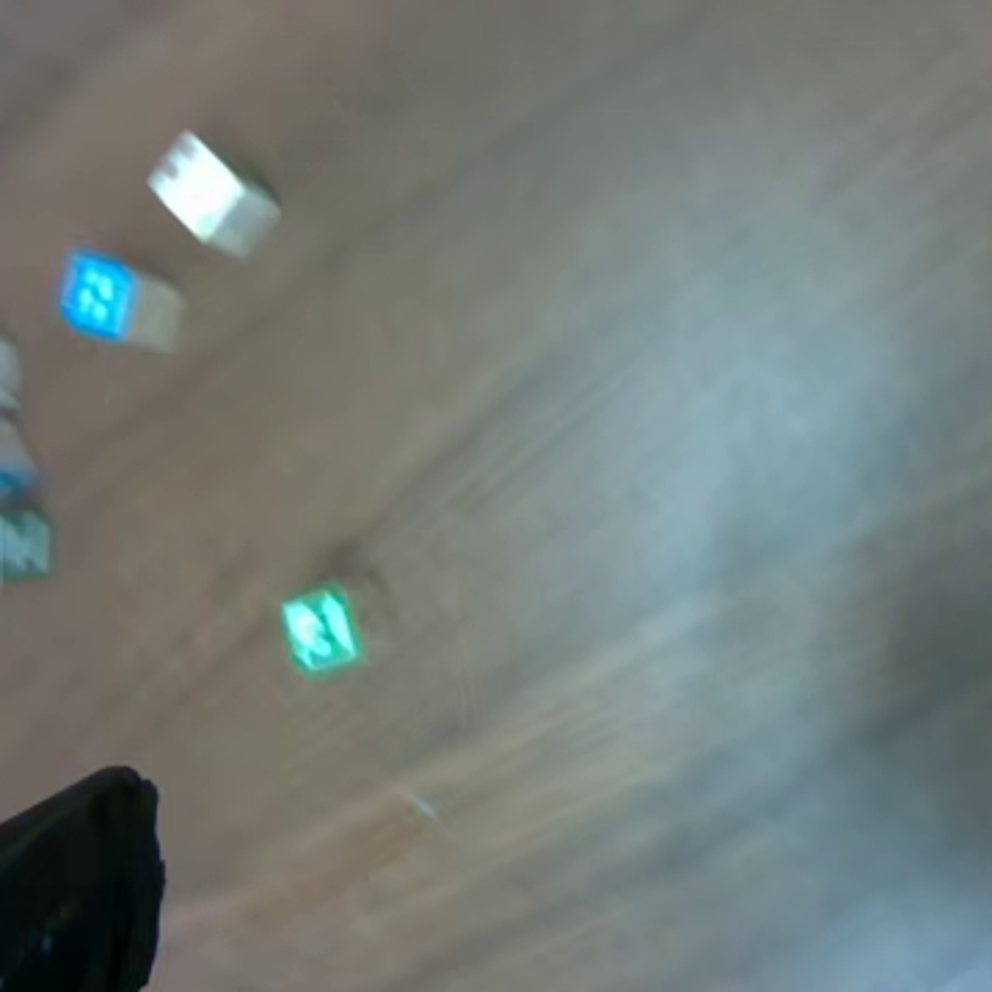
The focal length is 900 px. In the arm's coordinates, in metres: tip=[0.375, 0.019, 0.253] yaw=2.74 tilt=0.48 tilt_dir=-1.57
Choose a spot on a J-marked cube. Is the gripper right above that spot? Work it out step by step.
J-marked cube: pixel (213, 202)
Spot straight below the gripper: (762, 590)
Gap right in the image ≈ -0.228 m
Gap up in the image ≈ 0.160 m
Image right, in the arm's axes = (cos(yaw), sin(yaw)) = (cos(2.74), sin(2.74)) = (-0.920, 0.391)
Image up, in the arm's axes = (-sin(yaw), cos(yaw)) = (-0.391, -0.920)
Move = gap right × image right + gap up × image up = -0.228 × (-0.920, 0.391) + 0.160 × (-0.391, -0.920) = (0.147, -0.236) m
Target = tip + move = (0.375, 0.019) + (0.147, -0.236) = (0.522, -0.217) m
Length of the move = √(0.147² + (-0.236)²) = 0.278 m
Lined up (within 0.02 m)? 0.278 ≥ 0.02, so no
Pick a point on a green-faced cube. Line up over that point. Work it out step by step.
Green-faced cube: pixel (323, 643)
Spot straight below the gripper: (762, 590)
Gap right in the image ≈ -0.174 m
Gap up in the image ≈ -0.024 m
Image right, in the arm's axes = (cos(yaw), sin(yaw)) = (cos(2.74), sin(2.74)) = (-0.920, 0.391)
Image up, in the arm's axes = (-sin(yaw), cos(yaw)) = (-0.391, -0.920)
Move = gap right × image right + gap up × image up = -0.174 × (-0.920, 0.391) + (-0.024) × (-0.391, -0.920) = (0.169, -0.046) m
Target = tip + move = (0.375, 0.019) + (0.169, -0.046) = (0.544, -0.027) m
Length of the move = √(0.169² + (-0.046)²) = 0.175 m
Lined up to begin with (within 0.02 m)? 0.175 ≥ 0.02, so no
